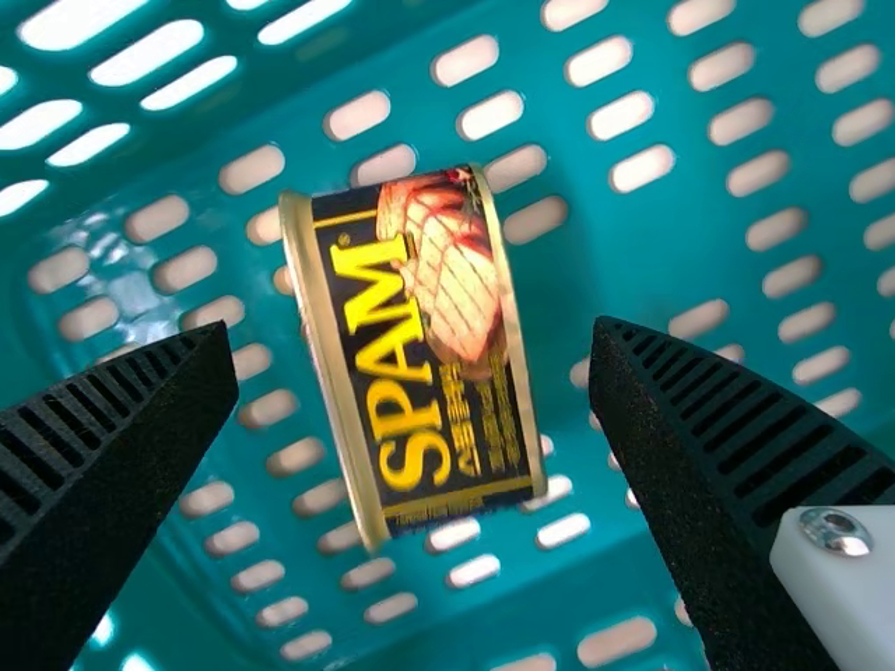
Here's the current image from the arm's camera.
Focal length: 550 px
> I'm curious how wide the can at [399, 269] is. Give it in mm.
Roughly 50mm
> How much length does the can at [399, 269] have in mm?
Roughly 85mm
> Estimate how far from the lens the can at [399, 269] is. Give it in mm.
Roughly 129mm
